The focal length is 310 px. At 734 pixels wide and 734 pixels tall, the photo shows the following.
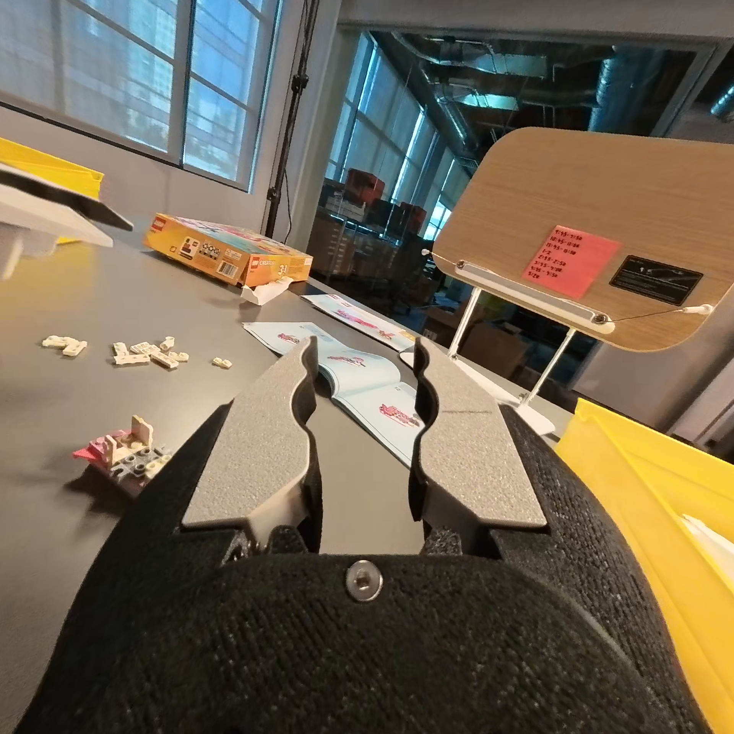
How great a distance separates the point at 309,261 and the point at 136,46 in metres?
2.949

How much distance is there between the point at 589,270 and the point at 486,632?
45.4 centimetres

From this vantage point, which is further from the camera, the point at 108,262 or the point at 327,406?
the point at 108,262

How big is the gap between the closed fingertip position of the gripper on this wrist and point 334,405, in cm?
17.6

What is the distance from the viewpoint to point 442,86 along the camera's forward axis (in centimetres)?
388.9

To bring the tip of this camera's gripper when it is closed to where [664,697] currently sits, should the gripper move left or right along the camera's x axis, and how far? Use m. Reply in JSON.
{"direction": "right", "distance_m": 0.041}

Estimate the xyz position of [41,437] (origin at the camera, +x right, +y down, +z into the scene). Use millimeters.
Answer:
(-191, 41, 180)

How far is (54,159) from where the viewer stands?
45.1 centimetres

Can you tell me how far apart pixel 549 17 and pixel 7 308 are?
335.5cm

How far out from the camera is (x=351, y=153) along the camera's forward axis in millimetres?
4151

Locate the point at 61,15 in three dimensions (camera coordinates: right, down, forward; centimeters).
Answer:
(-188.8, -217.1, 190.4)

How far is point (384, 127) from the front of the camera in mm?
4438

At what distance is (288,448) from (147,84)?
3554mm

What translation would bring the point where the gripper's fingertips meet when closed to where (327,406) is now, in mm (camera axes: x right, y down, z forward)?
(-40, 53, 157)

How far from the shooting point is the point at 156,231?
531mm

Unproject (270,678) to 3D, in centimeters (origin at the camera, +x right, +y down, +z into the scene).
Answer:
(-1.3, 4.1, 4.1)

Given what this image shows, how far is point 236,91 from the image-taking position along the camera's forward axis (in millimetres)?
2848

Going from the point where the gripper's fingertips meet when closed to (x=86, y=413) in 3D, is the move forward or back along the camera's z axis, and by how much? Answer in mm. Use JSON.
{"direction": "forward", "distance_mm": 52}

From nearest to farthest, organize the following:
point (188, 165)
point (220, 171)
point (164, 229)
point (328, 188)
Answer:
point (164, 229)
point (188, 165)
point (220, 171)
point (328, 188)

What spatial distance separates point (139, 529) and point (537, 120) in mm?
5477

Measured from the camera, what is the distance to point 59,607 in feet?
0.399

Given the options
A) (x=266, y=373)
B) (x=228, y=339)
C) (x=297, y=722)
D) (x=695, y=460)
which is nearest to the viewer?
(x=297, y=722)

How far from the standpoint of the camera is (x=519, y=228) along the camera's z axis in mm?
436

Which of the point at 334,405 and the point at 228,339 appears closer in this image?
the point at 334,405

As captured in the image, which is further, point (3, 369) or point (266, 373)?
point (3, 369)

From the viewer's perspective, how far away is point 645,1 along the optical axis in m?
1.860

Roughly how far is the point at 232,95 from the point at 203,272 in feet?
11.256
